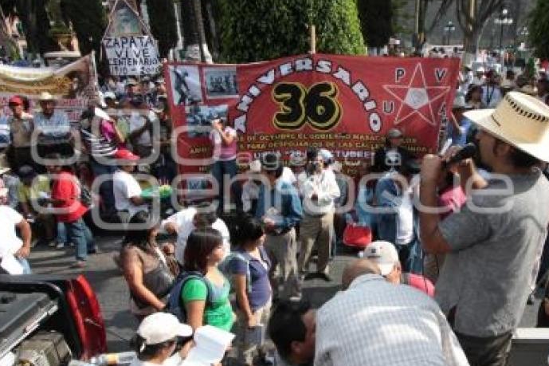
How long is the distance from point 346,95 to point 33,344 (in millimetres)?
4356

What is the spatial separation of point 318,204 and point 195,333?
9.48 ft

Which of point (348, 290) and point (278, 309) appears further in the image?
point (278, 309)

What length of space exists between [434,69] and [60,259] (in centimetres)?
518

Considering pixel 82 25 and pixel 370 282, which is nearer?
pixel 370 282

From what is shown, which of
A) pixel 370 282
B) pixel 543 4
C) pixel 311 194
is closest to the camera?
pixel 370 282

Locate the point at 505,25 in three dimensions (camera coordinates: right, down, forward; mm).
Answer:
(22414, -15327, 50927)

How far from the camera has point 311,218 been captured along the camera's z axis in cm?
558

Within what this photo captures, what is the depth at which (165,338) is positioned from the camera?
258 centimetres

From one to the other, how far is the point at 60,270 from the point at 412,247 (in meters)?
4.15

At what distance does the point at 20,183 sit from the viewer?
7422 millimetres

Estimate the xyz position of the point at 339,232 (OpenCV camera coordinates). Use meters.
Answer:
(0.88, 0.66, 7.06)

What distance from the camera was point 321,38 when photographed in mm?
7022

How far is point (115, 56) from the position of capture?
10368 millimetres

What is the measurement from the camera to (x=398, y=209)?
5316 mm

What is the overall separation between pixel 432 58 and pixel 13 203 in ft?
19.5

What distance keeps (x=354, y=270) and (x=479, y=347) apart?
596 millimetres

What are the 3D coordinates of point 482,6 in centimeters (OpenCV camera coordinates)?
(859, -728, 2163)

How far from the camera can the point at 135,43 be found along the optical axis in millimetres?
10314

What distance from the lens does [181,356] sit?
2867 millimetres

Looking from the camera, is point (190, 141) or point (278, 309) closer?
point (278, 309)

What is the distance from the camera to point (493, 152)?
212 centimetres

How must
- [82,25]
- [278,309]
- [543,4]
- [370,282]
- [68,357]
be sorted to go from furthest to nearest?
[82,25], [543,4], [68,357], [278,309], [370,282]
